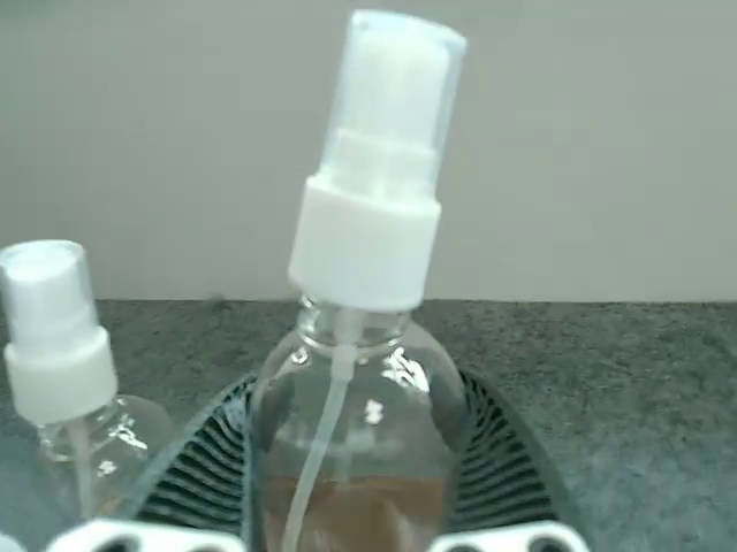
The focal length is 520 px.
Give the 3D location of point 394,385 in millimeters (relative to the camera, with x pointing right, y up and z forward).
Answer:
(2, -21, 99)

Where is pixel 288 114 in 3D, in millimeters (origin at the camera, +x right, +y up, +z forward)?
(-54, 94, 299)

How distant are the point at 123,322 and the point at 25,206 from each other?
11.5 cm

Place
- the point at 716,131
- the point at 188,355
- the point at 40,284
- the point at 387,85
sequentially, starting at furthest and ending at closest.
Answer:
the point at 188,355
the point at 716,131
the point at 40,284
the point at 387,85

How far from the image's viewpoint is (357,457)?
0.315 feet

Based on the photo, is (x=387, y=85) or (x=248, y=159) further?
(x=248, y=159)

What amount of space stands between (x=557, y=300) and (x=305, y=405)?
255 mm

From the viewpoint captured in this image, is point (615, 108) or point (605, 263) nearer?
point (615, 108)

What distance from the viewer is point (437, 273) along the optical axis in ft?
1.09

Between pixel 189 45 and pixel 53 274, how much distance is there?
216 mm

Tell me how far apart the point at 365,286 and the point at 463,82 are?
209mm

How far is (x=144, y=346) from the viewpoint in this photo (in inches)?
13.65

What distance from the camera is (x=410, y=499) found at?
3.84 inches

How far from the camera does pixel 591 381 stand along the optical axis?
26.0cm

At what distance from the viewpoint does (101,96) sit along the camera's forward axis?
322 millimetres

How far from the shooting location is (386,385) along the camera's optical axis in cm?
9.8

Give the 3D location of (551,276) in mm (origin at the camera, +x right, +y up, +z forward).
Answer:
(102, 0, 314)

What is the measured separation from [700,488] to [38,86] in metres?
0.42

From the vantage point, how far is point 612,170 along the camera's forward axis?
0.27 meters

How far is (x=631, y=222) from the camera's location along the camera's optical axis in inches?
11.25

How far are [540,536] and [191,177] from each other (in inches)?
12.53

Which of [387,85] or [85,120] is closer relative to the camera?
[387,85]

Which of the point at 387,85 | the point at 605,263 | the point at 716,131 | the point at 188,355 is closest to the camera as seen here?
the point at 387,85
